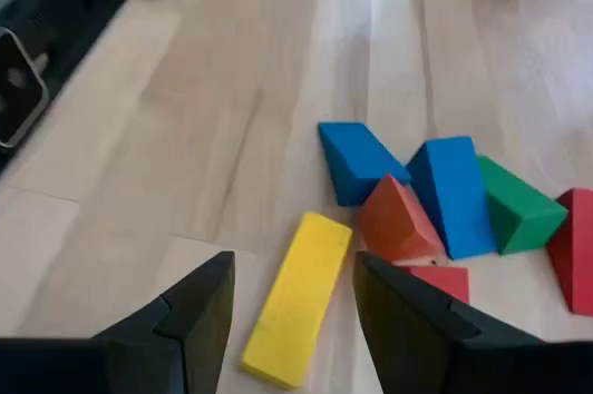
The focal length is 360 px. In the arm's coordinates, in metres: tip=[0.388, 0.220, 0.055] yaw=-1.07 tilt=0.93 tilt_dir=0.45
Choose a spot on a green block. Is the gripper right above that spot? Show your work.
Green block: at (528, 216)
Spot straight below the gripper: (279, 310)
Gap right in the image ~ 0.125 m
Gap up in the image ~ 0.048 m
Image right, in the arm's axes = (cos(yaw), sin(yaw)) = (cos(-1.07), sin(-1.07)) = (0.480, -0.877)
Image up, in the arm's axes = (-sin(yaw), cos(yaw)) = (0.877, 0.480)
Move = gap right * image right + gap up * image up = 0.125 * (0.480, -0.877) + 0.048 * (0.877, 0.480) = (0.102, -0.087) m
Target = tip + move = (0.388, 0.220) + (0.102, -0.087) = (0.490, 0.133) m
Distance to move = sqrt(0.102**2 + (-0.087)**2) = 0.134 m
Lined up (within 0.02 m)? 0.134 >= 0.02, so no
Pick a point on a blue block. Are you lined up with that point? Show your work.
Blue block: at (360, 160)
Spot straight below the gripper: (279, 310)
Gap right in the image ~ 0.044 m
Gap up in the image ~ 0.076 m
Image right, in the arm's axes = (cos(yaw), sin(yaw)) = (cos(-1.07), sin(-1.07)) = (0.480, -0.877)
Image up, in the arm's axes = (-sin(yaw), cos(yaw)) = (0.877, 0.480)
Move = gap right * image right + gap up * image up = 0.044 * (0.480, -0.877) + 0.076 * (0.877, 0.480) = (0.088, -0.002) m
Target = tip + move = (0.388, 0.220) + (0.088, -0.002) = (0.476, 0.218) m
Distance to move = sqrt(0.088**2 + (-0.002)**2) = 0.088 m
Lined up (within 0.02 m)? 0.088 >= 0.02, so no
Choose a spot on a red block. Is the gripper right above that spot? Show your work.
Red block: at (581, 246)
Spot straight below the gripper: (279, 310)
Gap right in the image ~ 0.158 m
Gap up in the image ~ 0.038 m
Image right, in the arm's axes = (cos(yaw), sin(yaw)) = (cos(-1.07), sin(-1.07)) = (0.480, -0.877)
Image up, in the arm's axes = (-sin(yaw), cos(yaw)) = (0.877, 0.480)
Move = gap right * image right + gap up * image up = 0.158 * (0.480, -0.877) + 0.038 * (0.877, 0.480) = (0.109, -0.120) m
Target = tip + move = (0.388, 0.220) + (0.109, -0.120) = (0.497, 0.100) m
Distance to move = sqrt(0.109**2 + (-0.120)**2) = 0.162 m
Lined up (within 0.02 m)? 0.162 >= 0.02, so no
